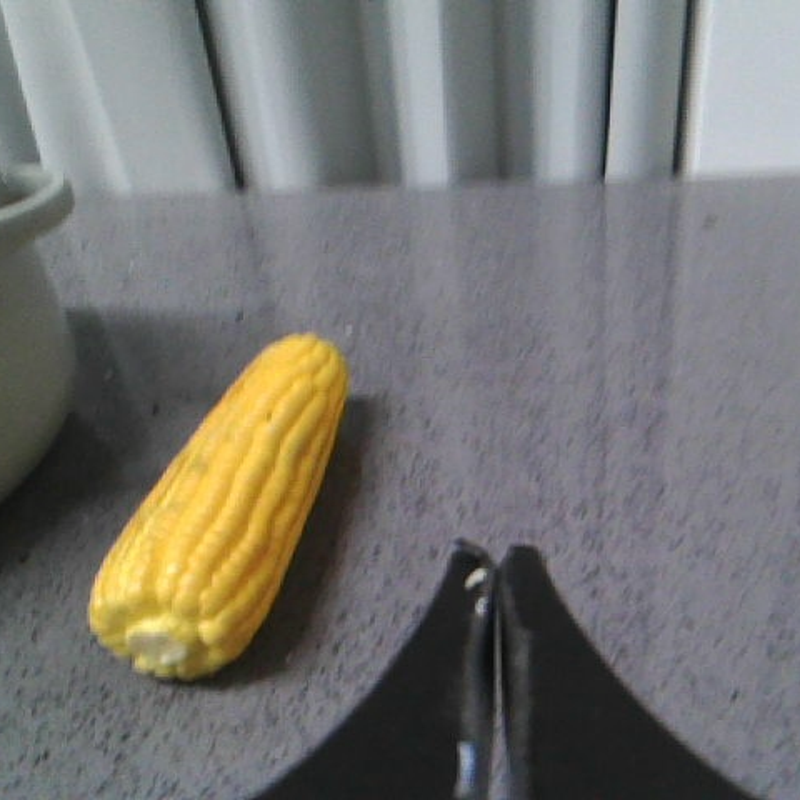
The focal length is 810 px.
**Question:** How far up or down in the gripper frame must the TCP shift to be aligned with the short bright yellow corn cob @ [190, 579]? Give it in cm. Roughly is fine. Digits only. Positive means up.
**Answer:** -6

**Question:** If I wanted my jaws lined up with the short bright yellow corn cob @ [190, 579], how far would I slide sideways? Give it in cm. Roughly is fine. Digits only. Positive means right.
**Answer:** -8

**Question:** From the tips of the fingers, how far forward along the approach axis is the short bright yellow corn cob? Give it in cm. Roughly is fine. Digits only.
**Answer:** 10

